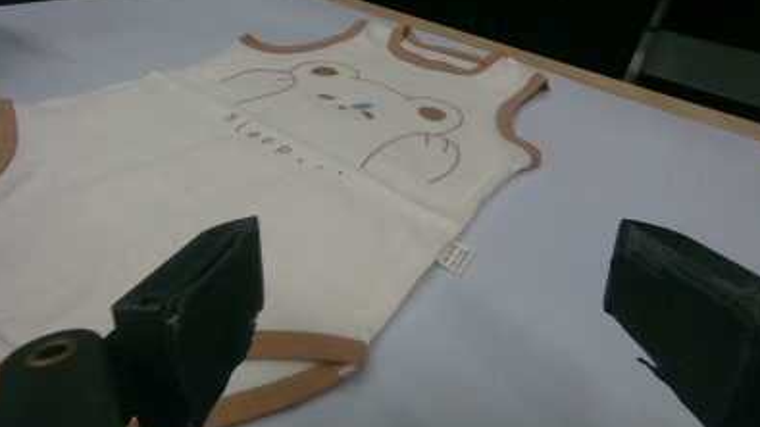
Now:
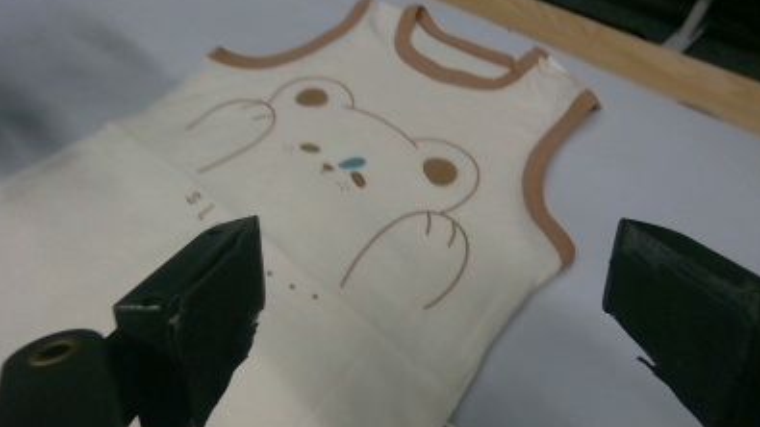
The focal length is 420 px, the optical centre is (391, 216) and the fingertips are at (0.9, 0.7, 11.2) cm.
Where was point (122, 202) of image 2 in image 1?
[169, 116]
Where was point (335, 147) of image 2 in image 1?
[347, 97]
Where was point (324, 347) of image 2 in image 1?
[350, 198]
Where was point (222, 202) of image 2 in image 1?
[256, 120]
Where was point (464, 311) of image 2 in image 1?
[460, 184]
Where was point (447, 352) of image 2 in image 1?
[449, 203]
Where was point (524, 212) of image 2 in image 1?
[500, 135]
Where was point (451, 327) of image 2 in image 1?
[451, 192]
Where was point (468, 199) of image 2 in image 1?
[456, 128]
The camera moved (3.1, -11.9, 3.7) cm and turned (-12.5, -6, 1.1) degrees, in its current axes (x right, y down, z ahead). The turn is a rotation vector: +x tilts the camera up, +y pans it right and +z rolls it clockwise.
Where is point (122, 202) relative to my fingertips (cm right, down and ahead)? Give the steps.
Same point in image 1: (169, 116)
Lens distortion: small
Corrected for the turn = (169, 116) rotated by (12.5, 6, -1.1) degrees = (205, 24)
Shift in y = 24 - 202 = -178 px
Pixels from centre = 24 - 216 = -192 px
Depth = (focal length × move down - pixels from centre × move ahead) / shift = (420 × (-11.9) - (-192) × 3.7) / (-178) = (-4998 - (-710.4)) / (-178) = -4287.6 / (-178) = 24.1 cm
Right of the camera ≈ -15.6 cm
Down from the camera ≈ -0.8 cm
From the fingertips = (right, down, depth) - fingertips = (-15.6, -0.8, 24.1) - (0.9, 0.7, 11.2) = (-16.5, -1.5, 12.9) cm
Between the fingers? no
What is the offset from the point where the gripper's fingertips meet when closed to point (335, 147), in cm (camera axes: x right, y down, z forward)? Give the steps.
Same point in image 1: (347, 97)
Lens distortion: small
Corrected for the turn = (347, 97) rotated by (12.5, 6, -1.1) degrees = (386, -9)
Shift in y = -9 - 147 = -156 px
Pixels from centre = -9 - 216 = -225 px
Depth = (focal length × move down - pixels from centre × move ahead) / shift = (420 × (-11.9) - (-225) × 3.7) / (-156) = (-4998 - (-832.5)) / (-156) = -4165.5 / (-156) = 26.7 cm
Right of the camera = (x - centre x) × depth / focal length = (335 - 391) × 26.7 / 420 = -3.6 cm
Down from the camera = (y - centre y) × depth / focal length = (147 - 216) × 26.7 / 420 = -4.4 cm
From the fingertips = (right, down, depth) - fingertips = (-3.6, -4.4, 26.7) - (0.9, 0.7, 11.2) = (-4.5, -5.1, 15.5) cm
Between the fingers? no
